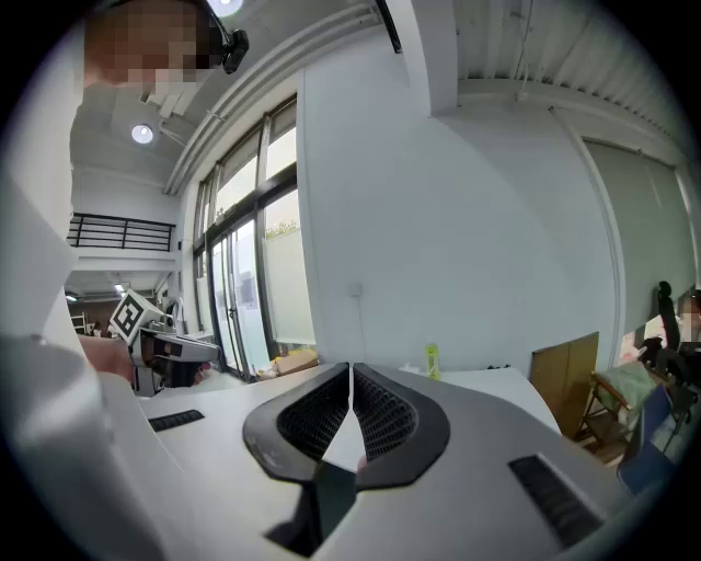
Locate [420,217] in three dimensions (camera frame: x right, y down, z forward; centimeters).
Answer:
(40.3, -37.2, 89.3)

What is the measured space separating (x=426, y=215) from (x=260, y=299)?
178.7 cm

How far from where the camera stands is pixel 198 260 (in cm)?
262.9

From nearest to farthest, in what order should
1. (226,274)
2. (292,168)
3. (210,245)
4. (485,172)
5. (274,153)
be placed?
(485,172)
(292,168)
(274,153)
(226,274)
(210,245)

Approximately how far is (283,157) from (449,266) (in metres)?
2.26

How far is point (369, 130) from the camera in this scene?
39.17 inches

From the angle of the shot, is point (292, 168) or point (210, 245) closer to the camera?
point (292, 168)

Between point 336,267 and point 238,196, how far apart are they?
2.27 m

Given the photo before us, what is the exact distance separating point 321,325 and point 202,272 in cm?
303.4

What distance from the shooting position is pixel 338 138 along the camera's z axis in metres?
1.10

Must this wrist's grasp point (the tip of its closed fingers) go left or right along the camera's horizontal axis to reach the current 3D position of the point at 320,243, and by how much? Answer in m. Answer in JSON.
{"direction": "left", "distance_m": 0.211}

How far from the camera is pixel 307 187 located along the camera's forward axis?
1.20 meters

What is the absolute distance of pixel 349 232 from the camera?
106.4cm

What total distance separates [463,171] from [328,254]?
1025 millimetres

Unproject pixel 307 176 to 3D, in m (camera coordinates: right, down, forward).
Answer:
(-0.358, -0.853, 1.203)

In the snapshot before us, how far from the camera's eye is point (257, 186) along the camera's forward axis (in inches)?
69.86

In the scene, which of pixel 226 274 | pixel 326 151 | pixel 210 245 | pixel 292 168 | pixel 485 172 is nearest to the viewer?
pixel 485 172

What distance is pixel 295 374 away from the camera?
100.7 cm

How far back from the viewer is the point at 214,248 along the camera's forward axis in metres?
2.31

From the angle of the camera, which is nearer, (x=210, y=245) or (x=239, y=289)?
(x=239, y=289)

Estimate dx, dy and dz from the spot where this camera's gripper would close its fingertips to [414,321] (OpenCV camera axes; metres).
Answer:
(0.374, 0.181, 0.804)

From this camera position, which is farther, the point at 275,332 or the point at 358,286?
the point at 275,332

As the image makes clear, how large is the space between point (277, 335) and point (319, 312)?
2.974 feet

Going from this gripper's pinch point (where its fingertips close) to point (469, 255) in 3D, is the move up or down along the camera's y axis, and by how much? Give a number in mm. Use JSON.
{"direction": "up", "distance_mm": 192}

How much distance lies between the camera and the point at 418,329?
90.0cm

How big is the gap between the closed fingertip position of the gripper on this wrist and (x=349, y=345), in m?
1.03

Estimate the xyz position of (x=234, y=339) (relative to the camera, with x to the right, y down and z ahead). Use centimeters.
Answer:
(-166.0, 82.9, 202.1)
